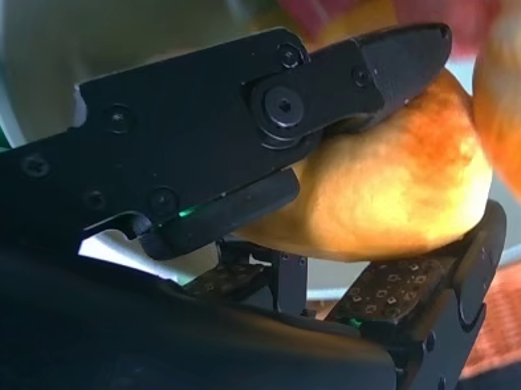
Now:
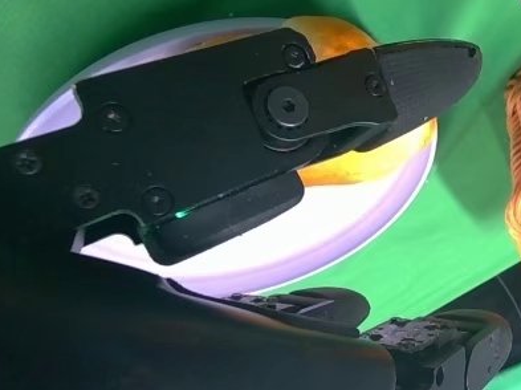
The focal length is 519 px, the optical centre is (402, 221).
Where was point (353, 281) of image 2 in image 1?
hidden
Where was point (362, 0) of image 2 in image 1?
hidden
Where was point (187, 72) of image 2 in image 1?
on the gripper
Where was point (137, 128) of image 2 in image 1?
on the gripper
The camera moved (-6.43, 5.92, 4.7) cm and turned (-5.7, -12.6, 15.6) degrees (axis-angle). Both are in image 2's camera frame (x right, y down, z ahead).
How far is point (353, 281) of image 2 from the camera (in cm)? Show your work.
Same point in image 1: hidden, so can't triangulate
Depth ~ 42.4 cm
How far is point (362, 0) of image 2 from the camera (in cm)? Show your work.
Same point in image 1: hidden, so can't triangulate
Depth ~ 21.0 cm
